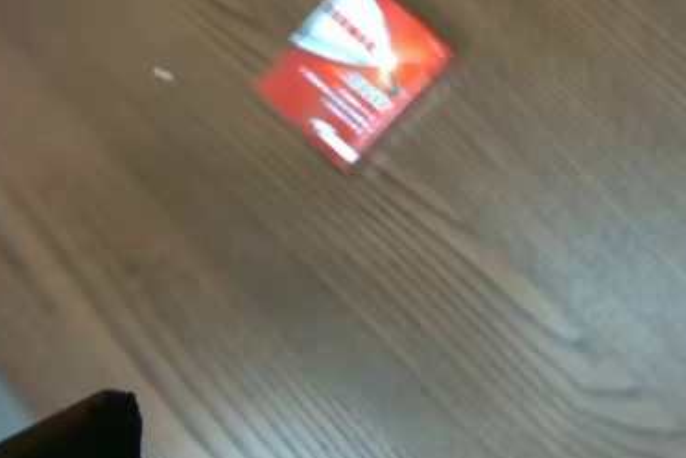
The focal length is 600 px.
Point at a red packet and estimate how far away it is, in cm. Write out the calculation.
Location: (366, 56)
Edge pixels: (300, 126), (404, 11)
Span in pixels = √((404 − 300)² + (126 − 11)²) = 155 px
Real span ≈ 8.4 cm
Distance from the camera = focal length × real span ÷ span in pixels = 600 × 8.4 ÷ 155 = 32.5 cm
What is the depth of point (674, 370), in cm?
32.4
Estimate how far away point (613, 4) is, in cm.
34.3
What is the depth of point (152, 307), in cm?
35.2
